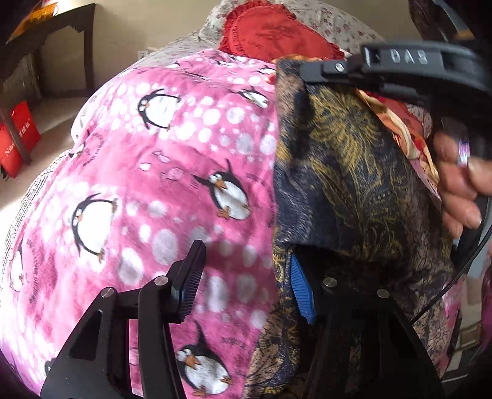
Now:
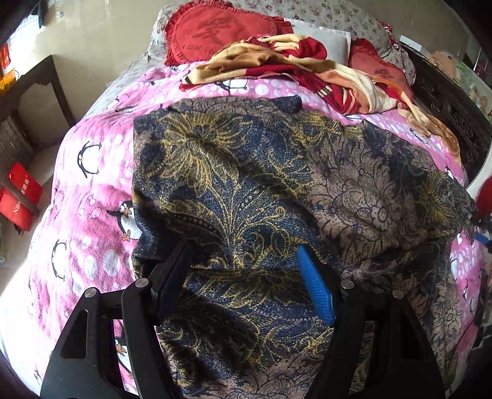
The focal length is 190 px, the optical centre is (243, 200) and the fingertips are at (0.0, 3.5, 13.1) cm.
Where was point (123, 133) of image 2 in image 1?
[215, 98]
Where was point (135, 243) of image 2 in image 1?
[237, 224]
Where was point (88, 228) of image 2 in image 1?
[162, 189]
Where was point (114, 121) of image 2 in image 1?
[198, 81]
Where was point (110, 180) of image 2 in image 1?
[193, 140]
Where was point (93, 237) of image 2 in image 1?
[170, 203]
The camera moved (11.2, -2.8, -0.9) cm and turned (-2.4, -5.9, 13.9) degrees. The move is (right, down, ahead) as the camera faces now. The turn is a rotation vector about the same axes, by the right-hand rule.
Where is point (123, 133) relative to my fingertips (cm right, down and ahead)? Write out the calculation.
Match in image 1: (215, 98)
Lens distortion: too large to triangulate
Depth: about 19.3 cm
Right of the camera: about -15.1 cm
Down from the camera: about -8.4 cm
Offset = (right, down, depth) - fingertips = (-15.1, -8.4, 19.3) - (0.0, 3.5, 13.1) = (-15.1, -11.9, 6.2) cm
Would the fingertips close on that exact spot? no
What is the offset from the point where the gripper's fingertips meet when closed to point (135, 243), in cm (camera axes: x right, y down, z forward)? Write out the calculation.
Match in image 1: (237, 224)
Lens distortion: too large to triangulate
Depth: about 15.1 cm
Right of the camera: about -10.0 cm
Down from the camera: about 4.0 cm
Offset = (right, down, depth) - fingertips = (-10.0, 4.0, 15.1) - (0.0, 3.5, 13.1) = (-10.0, 0.5, 2.0) cm
Would the fingertips close on that exact spot? no
